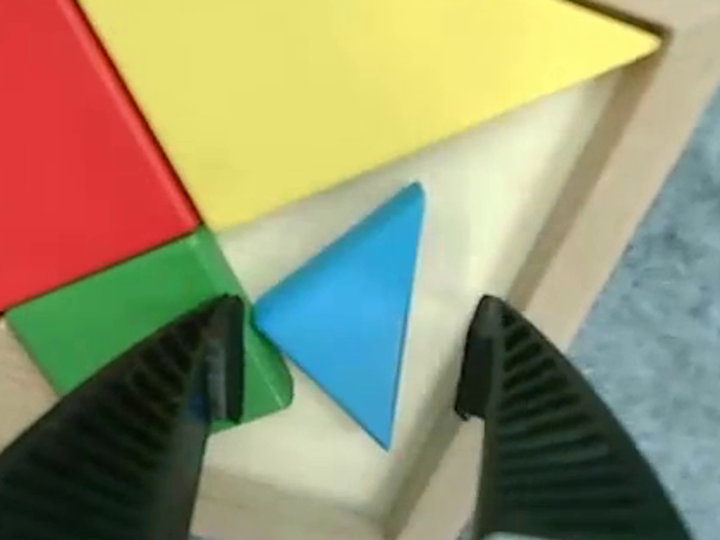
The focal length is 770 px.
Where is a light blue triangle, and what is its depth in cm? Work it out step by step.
Location: (351, 277)
Edges: (263, 294), (407, 317)
Span in pixels = √((407 − 263)² + (317 − 294)²) = 146 px
True span ≈ 2.3 cm
Depth = focal length × true span ÷ span in pixels = 770 × 2.3 ÷ 146 = 12.1 cm
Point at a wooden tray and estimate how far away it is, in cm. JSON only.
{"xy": [691, 55], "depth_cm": 10.8}
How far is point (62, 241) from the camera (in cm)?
12.1
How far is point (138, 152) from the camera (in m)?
0.114
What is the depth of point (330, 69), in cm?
10.8
